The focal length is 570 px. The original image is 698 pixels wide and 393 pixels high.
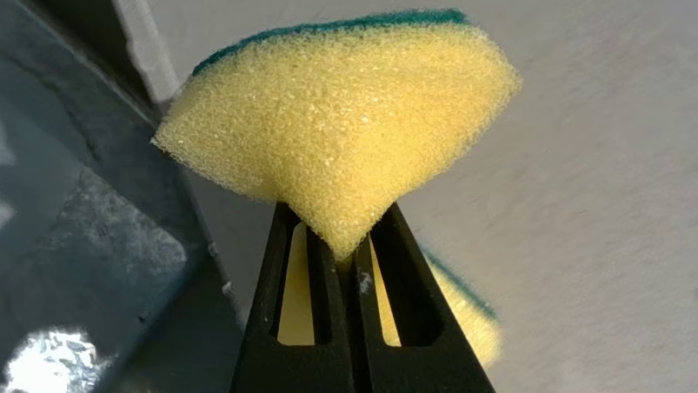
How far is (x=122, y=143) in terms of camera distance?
1.432 ft

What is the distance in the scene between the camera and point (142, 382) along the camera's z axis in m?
0.409

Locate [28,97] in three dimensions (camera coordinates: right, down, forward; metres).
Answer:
(-0.243, -0.075, 0.402)

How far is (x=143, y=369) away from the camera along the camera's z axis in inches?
16.21

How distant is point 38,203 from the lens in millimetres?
395

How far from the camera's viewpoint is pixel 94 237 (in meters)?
0.413

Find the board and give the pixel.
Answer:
[599,136]

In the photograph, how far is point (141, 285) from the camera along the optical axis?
0.425 m

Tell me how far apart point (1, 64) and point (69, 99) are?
2.11 inches

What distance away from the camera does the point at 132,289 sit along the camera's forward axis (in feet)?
1.378

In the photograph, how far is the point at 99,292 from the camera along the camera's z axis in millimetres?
406

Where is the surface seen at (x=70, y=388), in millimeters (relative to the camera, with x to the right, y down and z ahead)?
(-197, 136, 379)
